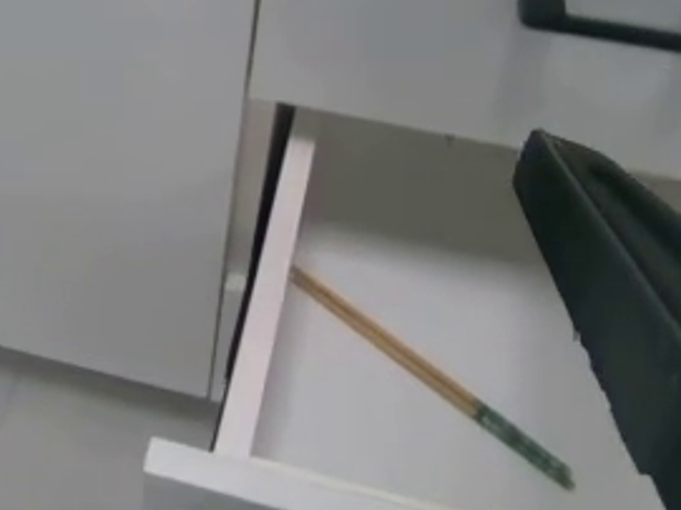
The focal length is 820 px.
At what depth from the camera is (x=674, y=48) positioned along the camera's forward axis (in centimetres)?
42.6

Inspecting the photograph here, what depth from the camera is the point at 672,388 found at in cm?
10.1

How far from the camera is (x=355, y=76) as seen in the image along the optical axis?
463 millimetres

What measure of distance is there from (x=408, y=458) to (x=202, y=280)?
7.74 inches

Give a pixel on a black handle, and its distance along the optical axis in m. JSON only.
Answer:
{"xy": [629, 23], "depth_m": 0.423}

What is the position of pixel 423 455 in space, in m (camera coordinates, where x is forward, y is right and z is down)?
(0.582, 0.051, 0.135)

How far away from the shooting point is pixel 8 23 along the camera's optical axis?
44.5 centimetres

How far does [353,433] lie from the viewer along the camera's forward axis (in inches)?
22.76

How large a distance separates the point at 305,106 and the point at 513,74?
4.88 inches

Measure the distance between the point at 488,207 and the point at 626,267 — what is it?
0.62 m

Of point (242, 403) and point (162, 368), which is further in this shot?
point (162, 368)

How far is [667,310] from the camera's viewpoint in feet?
0.34

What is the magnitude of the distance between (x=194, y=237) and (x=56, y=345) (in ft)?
0.81

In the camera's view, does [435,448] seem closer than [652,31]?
No

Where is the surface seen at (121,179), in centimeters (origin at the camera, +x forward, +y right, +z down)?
(54.5, -15.2, -5.2)

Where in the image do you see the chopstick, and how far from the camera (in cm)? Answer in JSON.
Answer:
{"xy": [428, 378], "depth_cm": 61.2}

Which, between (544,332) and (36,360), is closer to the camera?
(544,332)

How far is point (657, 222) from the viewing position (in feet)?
0.37

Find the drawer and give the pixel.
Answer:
(237, 378)

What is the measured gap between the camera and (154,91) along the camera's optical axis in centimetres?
47.8
